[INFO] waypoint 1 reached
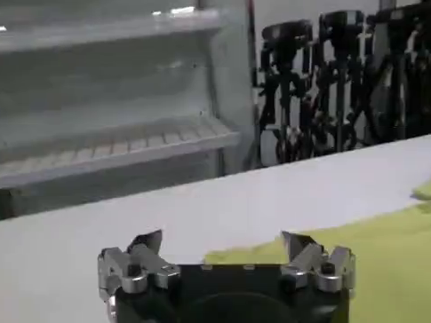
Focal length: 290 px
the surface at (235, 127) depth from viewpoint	1016 mm
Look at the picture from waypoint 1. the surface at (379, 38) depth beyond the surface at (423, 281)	1095 mm
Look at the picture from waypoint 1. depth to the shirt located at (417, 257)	283 mm
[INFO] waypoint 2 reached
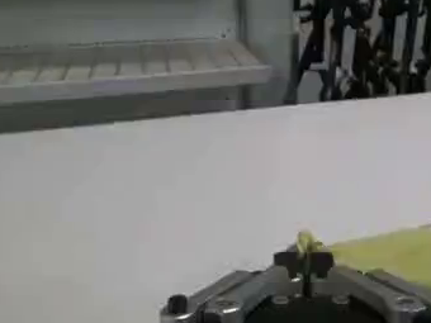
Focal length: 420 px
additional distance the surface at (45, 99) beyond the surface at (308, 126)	436 mm
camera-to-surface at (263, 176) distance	401 mm
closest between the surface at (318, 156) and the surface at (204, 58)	the surface at (318, 156)
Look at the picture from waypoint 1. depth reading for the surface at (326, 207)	385 mm
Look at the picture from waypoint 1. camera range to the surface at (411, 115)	1269 mm
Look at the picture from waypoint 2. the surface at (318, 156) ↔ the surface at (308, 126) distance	82 mm
